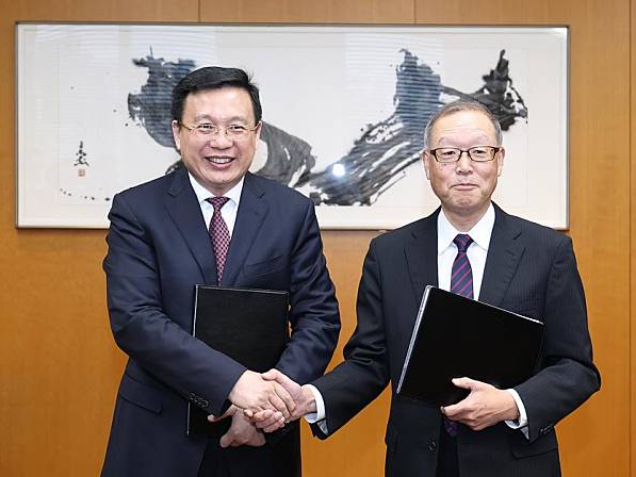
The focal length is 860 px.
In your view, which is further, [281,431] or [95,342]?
[95,342]

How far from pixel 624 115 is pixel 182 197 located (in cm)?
220

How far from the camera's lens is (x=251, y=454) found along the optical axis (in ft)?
7.11

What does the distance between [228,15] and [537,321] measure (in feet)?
7.20

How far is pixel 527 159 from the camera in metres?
3.62

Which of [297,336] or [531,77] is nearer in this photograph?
[297,336]

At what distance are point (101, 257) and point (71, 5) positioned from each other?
106 centimetres

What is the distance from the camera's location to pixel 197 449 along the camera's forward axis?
2111 millimetres

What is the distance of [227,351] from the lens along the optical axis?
209 cm

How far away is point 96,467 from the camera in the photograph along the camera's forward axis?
365 cm

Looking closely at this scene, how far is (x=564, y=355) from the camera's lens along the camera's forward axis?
1.98 metres

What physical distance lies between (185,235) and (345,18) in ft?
5.83

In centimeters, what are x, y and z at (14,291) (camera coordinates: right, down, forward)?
(-128, 22, 361)

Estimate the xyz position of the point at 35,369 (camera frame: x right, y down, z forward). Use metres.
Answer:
(-1.20, 0.56, 3.63)

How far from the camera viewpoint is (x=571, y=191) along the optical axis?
3.64m

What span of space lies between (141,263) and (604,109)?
230 centimetres

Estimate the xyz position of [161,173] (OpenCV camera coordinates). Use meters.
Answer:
(-0.66, -0.27, 3.59)

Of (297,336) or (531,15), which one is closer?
(297,336)

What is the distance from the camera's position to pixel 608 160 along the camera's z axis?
363 cm

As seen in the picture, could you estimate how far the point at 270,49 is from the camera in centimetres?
358

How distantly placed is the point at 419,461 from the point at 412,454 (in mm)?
26
